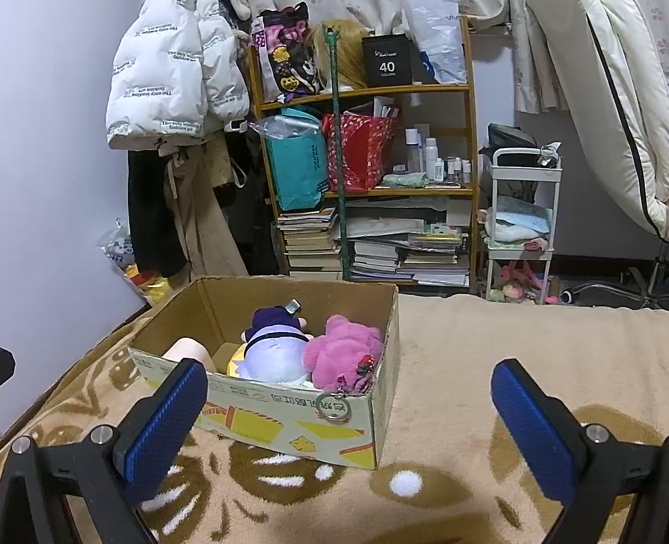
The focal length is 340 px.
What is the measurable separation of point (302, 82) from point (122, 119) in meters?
0.58

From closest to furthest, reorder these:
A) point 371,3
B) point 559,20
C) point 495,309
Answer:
point 495,309, point 559,20, point 371,3

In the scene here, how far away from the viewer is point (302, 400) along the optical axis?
0.762ft

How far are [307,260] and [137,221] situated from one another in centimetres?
62.7

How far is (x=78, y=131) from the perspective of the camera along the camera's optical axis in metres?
0.92

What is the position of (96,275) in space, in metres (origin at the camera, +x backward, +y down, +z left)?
(-1.072, 0.018, 0.918)

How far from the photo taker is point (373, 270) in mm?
1185

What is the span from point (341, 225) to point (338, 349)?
30.98 inches

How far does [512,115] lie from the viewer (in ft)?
3.37

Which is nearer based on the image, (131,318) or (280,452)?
(280,452)

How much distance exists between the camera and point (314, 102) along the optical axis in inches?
38.59

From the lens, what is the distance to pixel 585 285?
98.9 cm

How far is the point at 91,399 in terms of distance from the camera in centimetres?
37.9

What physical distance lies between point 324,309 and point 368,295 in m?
0.05

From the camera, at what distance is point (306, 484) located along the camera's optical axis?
26.4cm

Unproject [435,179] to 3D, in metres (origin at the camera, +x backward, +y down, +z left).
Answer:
(-1.044, -0.303, -0.330)

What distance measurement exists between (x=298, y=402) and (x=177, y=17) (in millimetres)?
1044

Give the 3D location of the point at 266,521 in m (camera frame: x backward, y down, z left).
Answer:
(-0.233, 0.216, 0.062)

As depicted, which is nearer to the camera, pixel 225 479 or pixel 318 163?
pixel 225 479

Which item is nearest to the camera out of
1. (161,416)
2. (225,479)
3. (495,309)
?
(161,416)

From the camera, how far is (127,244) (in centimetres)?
107.0

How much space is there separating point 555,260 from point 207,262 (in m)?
1.41

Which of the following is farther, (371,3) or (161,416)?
(371,3)
